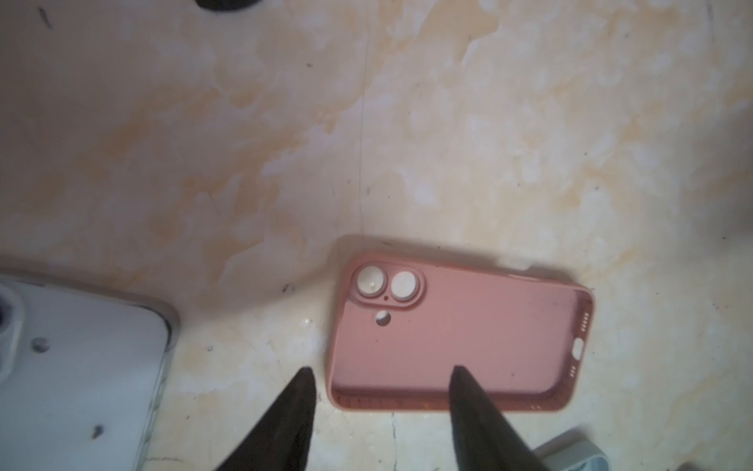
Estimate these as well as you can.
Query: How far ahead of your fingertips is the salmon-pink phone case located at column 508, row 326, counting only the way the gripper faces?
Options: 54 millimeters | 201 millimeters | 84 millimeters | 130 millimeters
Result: 54 millimeters
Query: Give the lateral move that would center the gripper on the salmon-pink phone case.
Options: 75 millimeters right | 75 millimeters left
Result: 75 millimeters right
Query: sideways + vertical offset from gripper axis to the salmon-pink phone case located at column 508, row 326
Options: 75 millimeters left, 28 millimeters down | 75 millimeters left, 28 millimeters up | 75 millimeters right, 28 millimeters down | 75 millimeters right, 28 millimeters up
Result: 75 millimeters right, 28 millimeters down
